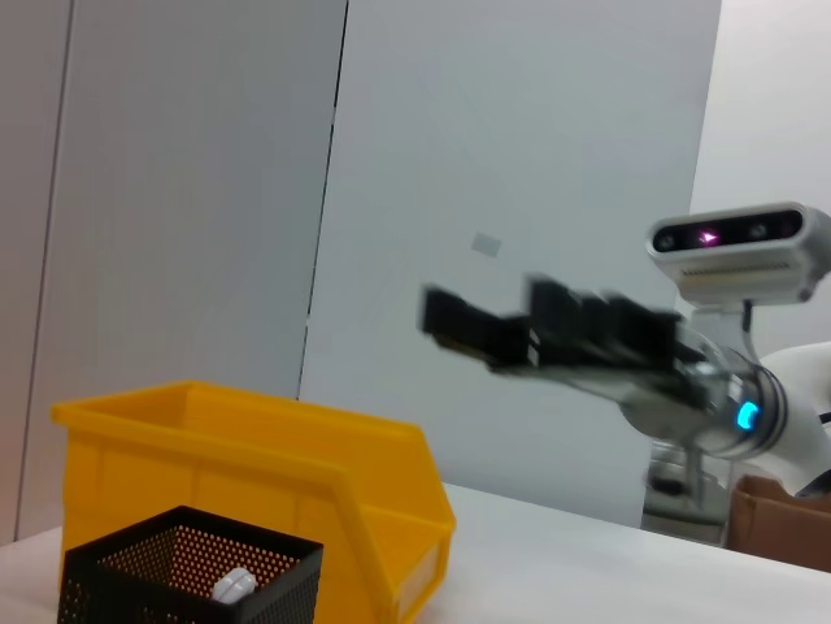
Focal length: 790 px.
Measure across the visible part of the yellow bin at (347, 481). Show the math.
Real span ≈ 24.0 cm
Edges: (67, 462), (450, 542)
Span in pixels = √((450 - 67)² + (542 - 462)²) = 391 px
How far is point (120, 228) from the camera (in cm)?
61.1
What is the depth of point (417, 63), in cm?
88.5
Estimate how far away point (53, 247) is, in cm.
55.3
